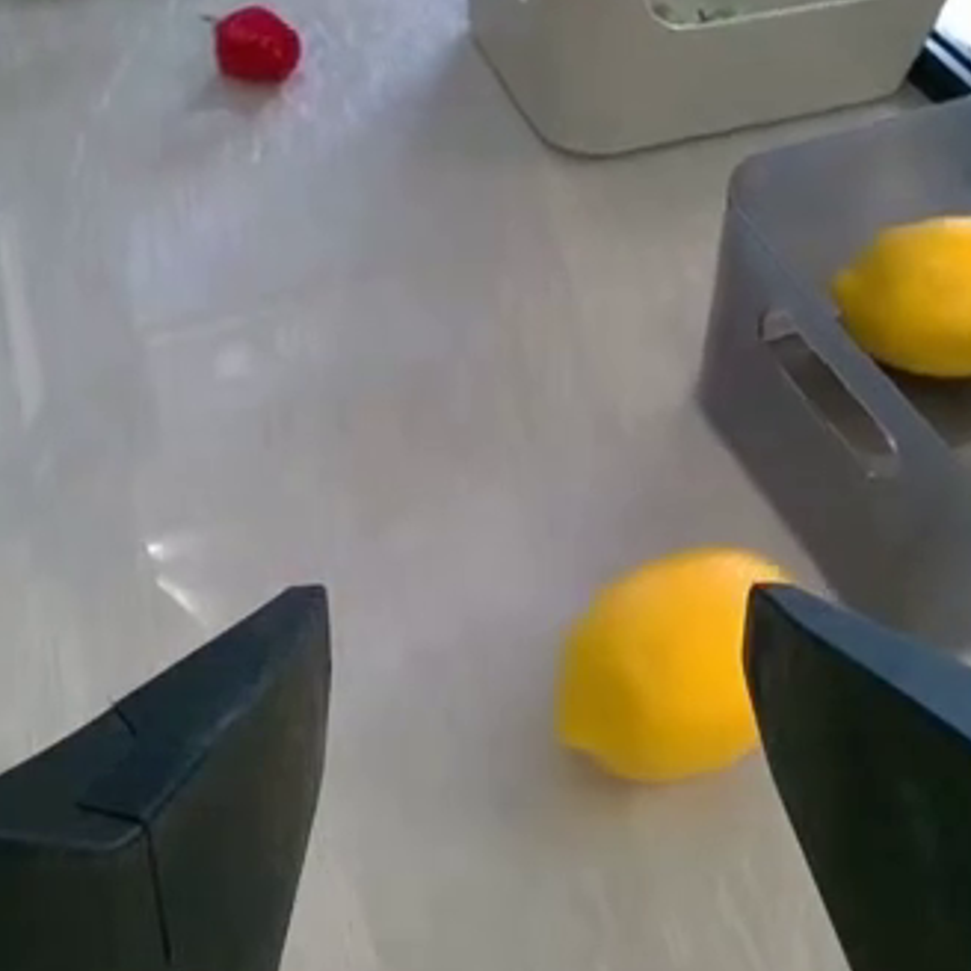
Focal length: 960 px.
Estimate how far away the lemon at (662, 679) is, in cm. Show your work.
Real size ≈ 5.5 cm
Opposite edges: (643, 782), (686, 553)
Size in the image = √((686 - 643)² + (782 - 553)²) = 233 px
Depth = focal length · real size / size in the image = 960 · 5.5 / 233 = 22.7 cm
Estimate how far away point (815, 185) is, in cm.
28.8
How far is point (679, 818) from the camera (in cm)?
24.1
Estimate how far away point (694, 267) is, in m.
0.361
